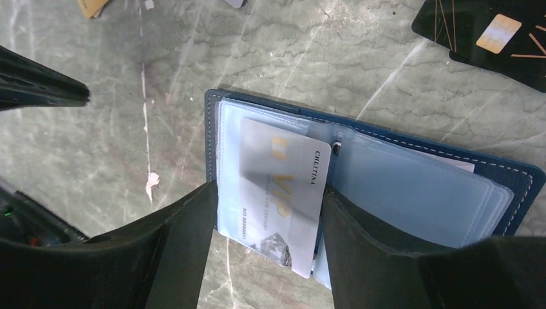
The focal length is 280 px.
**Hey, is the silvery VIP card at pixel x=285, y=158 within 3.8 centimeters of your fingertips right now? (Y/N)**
Y

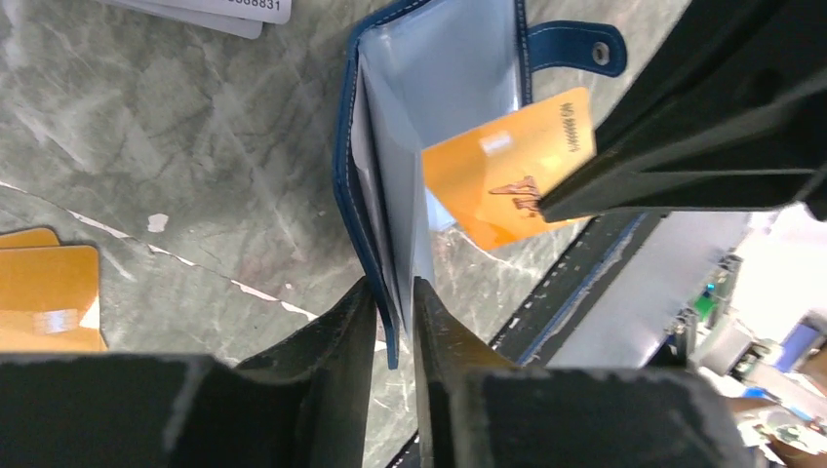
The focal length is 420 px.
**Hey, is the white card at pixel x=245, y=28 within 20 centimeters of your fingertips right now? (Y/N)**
Y

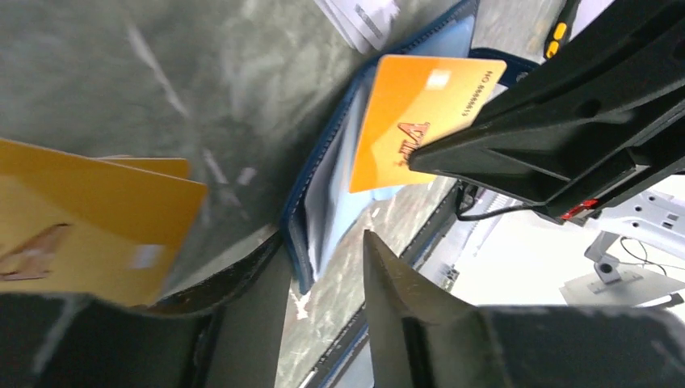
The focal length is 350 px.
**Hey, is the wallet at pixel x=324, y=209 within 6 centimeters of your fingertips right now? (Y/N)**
Y

